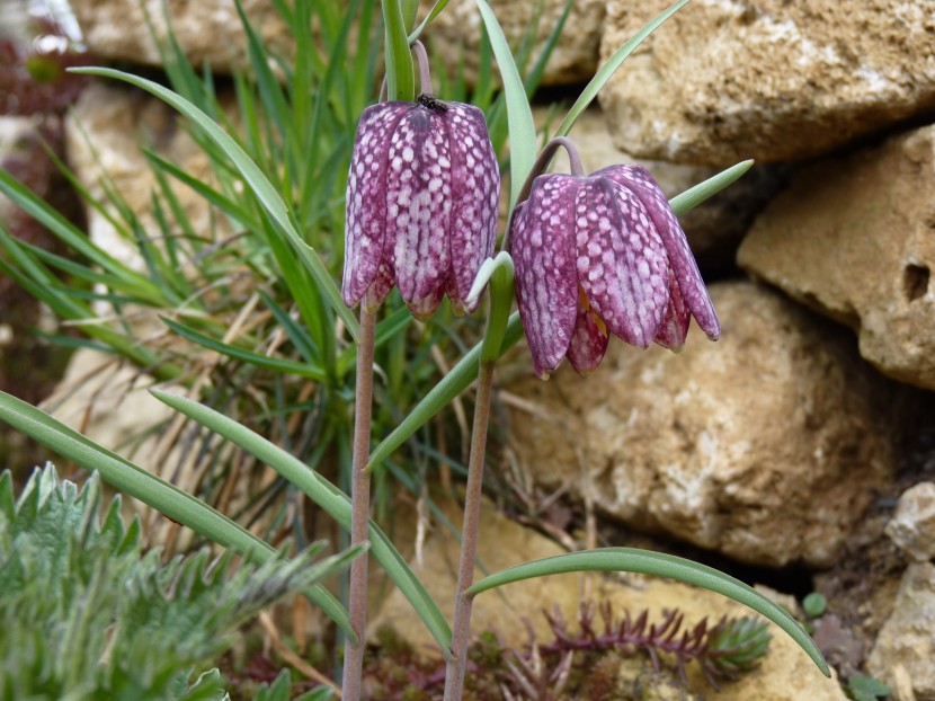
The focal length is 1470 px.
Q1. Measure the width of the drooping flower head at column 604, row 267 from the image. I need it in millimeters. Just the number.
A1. 40

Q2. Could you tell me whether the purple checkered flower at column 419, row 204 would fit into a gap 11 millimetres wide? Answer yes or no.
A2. No.

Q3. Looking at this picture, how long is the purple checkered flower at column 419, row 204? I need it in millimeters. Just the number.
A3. 40

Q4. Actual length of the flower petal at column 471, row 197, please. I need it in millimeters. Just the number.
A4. 38

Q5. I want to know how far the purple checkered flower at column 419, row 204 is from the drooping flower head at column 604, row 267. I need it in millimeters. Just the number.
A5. 36

